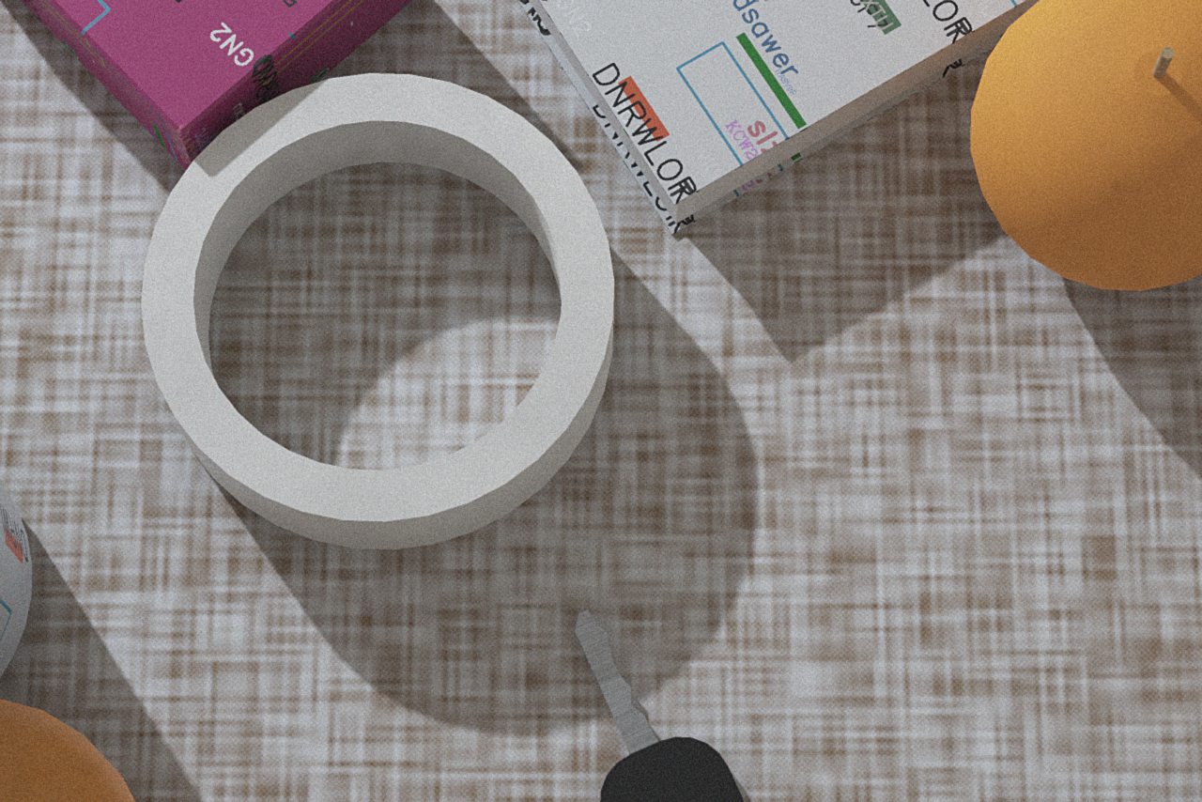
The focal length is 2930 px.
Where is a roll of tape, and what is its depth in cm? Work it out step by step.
Location: (325, 145)
Endpoints: (277, 97), (490, 522)
Size in the image = √((490 − 277)² + (522 − 97)²) = 475 px
Actual size ≈ 10.0 cm
Depth = focal length × actual size ÷ size in the image = 2930 × 10.0 ÷ 475 = 61.7 cm
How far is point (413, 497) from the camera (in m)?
0.59
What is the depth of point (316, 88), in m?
0.62
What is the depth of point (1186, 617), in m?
0.61
